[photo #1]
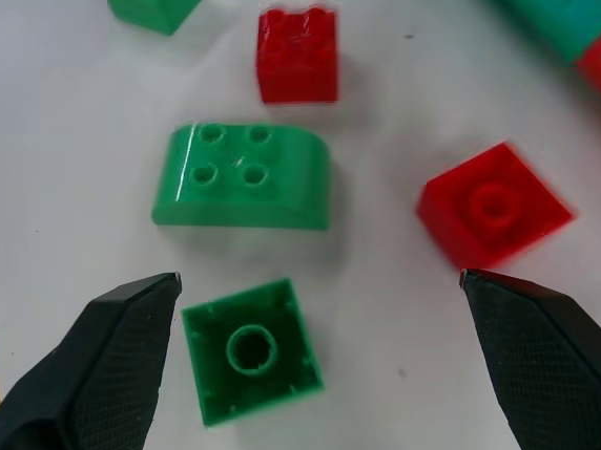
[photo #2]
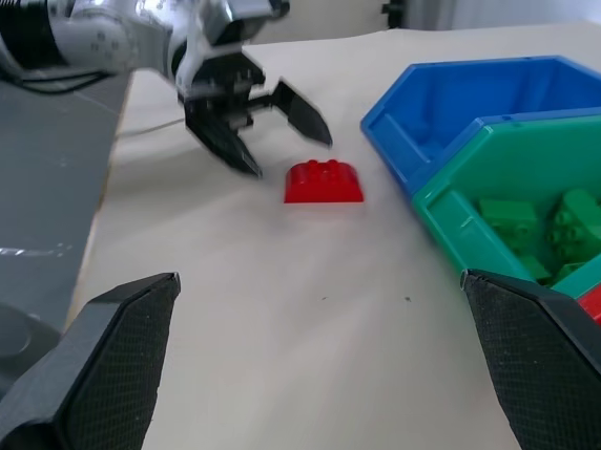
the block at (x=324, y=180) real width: 3.2 cm
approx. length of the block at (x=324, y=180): 5.8 cm
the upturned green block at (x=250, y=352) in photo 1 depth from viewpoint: 12.0 cm
